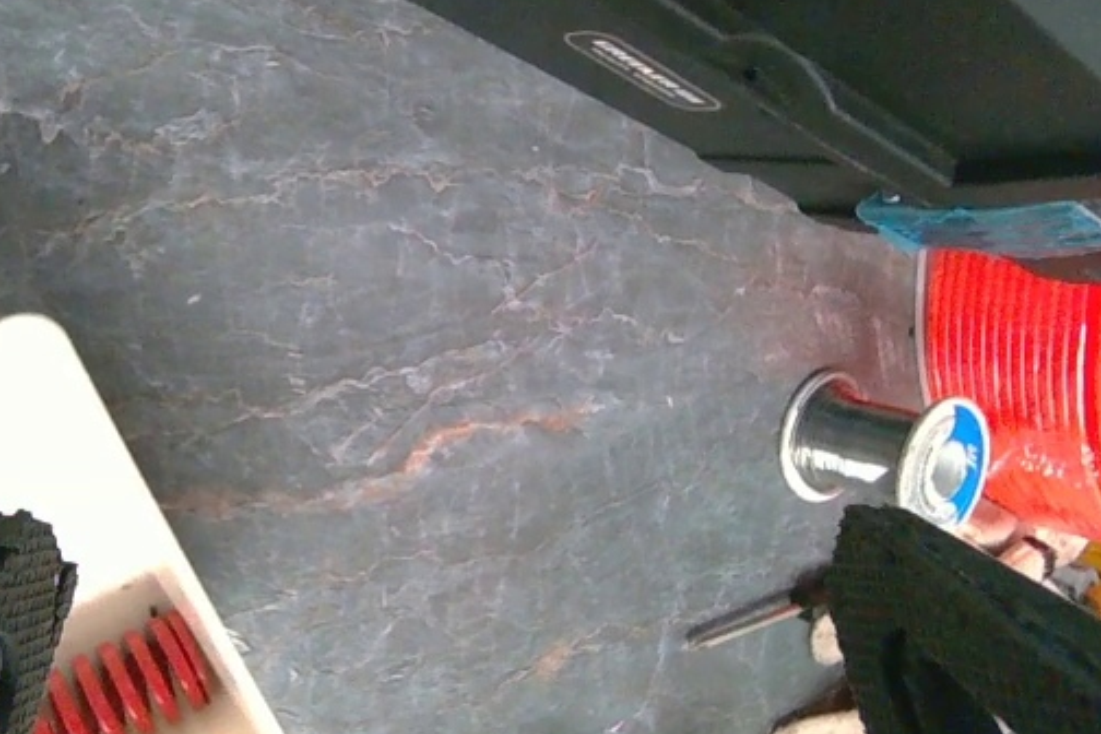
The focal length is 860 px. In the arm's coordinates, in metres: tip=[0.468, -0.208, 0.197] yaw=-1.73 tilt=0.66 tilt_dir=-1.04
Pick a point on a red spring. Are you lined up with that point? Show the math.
Red spring: pixel (116, 691)
Spot straight below the gripper: (149, 390)
Gap right in the image: about -0.013 m
Gap up in the image: about -0.084 m
Image right, in the arm's axes = (cos(yaw), sin(yaw)) = (cos(-1.73), sin(-1.73)) = (-0.159, -0.987)
Image up, in the arm's axes = (-sin(yaw), cos(yaw)) = (0.987, -0.159)
Move = gap right * image right + gap up * image up = -0.013 * (-0.159, -0.987) + (-0.084) * (0.987, -0.159) = (-0.081, 0.026) m
New position = tip + move = (0.468, -0.208) + (-0.081, 0.026) = (0.387, -0.182) m
Distance to move = sqrt((-0.081)^2 + 0.026^2) = 0.085 m
Lined up (within 0.02 m)? 0.085 >= 0.02, so no
